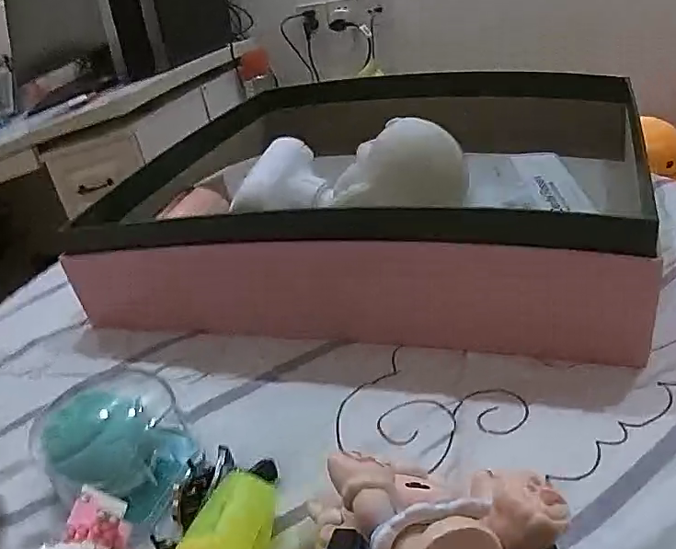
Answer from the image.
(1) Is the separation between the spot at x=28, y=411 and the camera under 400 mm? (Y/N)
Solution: Y
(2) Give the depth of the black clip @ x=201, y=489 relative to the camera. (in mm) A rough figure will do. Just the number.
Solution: 166
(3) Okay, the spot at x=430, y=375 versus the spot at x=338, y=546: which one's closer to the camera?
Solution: spot at x=338, y=546
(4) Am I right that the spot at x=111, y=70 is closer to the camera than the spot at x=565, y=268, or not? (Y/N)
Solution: N
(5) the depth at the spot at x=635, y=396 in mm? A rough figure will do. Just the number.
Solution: 169
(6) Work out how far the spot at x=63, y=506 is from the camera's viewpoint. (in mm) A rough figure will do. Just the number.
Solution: 184
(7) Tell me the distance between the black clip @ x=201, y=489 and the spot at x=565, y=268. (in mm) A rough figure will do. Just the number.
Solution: 137
